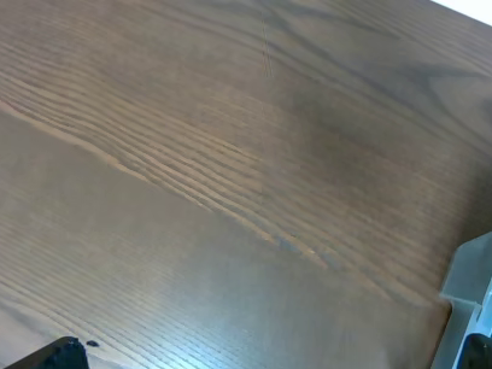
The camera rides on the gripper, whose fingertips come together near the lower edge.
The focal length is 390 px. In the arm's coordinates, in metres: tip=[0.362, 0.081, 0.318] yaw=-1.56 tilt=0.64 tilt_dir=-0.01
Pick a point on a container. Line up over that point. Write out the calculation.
Container: at (476, 317)
Spot straight below the gripper: (257, 306)
Offset right in the picture ≈ 0.165 m
Offset up in the picture ≈ -0.003 m
Picture right, in the arm's axes = (cos(yaw), sin(yaw)) = (cos(-1.56), sin(-1.56)) = (0.011, -1.000)
Picture up, in the arm's axes = (-sin(yaw), cos(yaw)) = (1.000, 0.011)
Move = offset right × picture right + offset up × picture up = 0.165 × (0.011, -1.000) + (-0.003) × (1.000, 0.011) = (-0.001, -0.165) m
New position = tip + move = (0.362, 0.081) + (-0.001, -0.165) = (0.361, -0.084) m
Distance to move = √((-0.001)² + (-0.165)²) = 0.165 m
Lined up already (within 0.02 m)? 0.165 ≥ 0.02, so no
